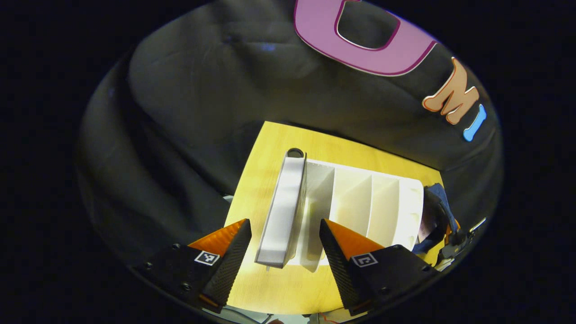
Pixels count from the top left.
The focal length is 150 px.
Find the distance between the book located at (284, 211) and the spot at pixel (301, 75). [inches] Answer in a sentence. The real-world distance between the book located at (284, 211) and the spot at pixel (301, 75) is approximately 14.1 inches.
Which is closer to the camera if you compare the book located at (284, 211) and the table located at (270, 152)? Answer in a sentence. In this photo, of the book located at (284, 211) and the table located at (270, 152), the one closer to the camera is the book.
How far apart, point to point, are the spot at pixel (263, 260) and the table located at (270, 152)? [inches] Answer in a sentence. Taking depth into account, the spot at pixel (263, 260) and the table located at (270, 152) are 15.2 inches apart.
Give me the depth of the spot at pixel (342, 108). [inches] Answer in a sentence. The spot at pixel (342, 108) has a depth from the camera of 15.7 inches.
How far away does the spot at pixel (301, 75) sit from the point where this was shot? [inches] Answer in a sentence. From where the picture was taken, the spot at pixel (301, 75) is about 12.1 inches away.
How far into the scene is the spot at pixel (397, 113), counting from the camera? [inches] Answer in a sentence. Along the camera's viewing axis, the spot at pixel (397, 113) is 13.3 inches out.
